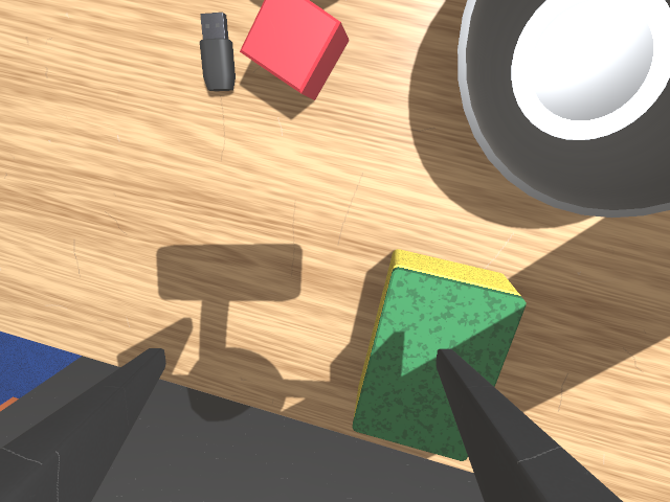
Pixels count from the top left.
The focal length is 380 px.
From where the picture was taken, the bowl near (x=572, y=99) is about 17.7 centimetres away.
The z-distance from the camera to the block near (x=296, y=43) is 16.2 centimetres.
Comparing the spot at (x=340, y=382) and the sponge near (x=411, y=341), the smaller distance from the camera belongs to the sponge near (x=411, y=341).
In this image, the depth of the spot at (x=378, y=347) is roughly 18.9 centimetres.
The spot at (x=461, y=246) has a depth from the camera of 20.7 centimetres.
